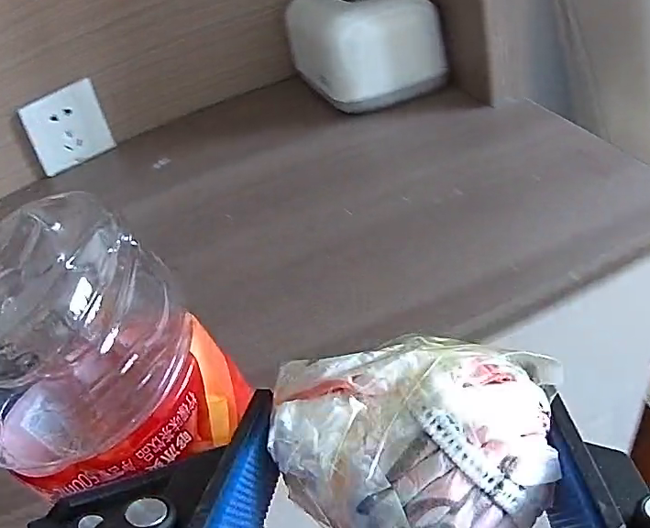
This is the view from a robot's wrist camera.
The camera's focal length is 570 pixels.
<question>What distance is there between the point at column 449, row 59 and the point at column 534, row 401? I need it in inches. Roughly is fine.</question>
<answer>I'd say 18 inches.</answer>
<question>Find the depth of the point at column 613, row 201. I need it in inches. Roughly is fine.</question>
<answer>Its depth is about 12 inches.</answer>
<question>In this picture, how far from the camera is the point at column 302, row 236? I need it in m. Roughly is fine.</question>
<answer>I'd estimate 0.36 meters.</answer>
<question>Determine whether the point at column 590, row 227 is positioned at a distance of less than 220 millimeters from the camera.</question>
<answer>Nope</answer>
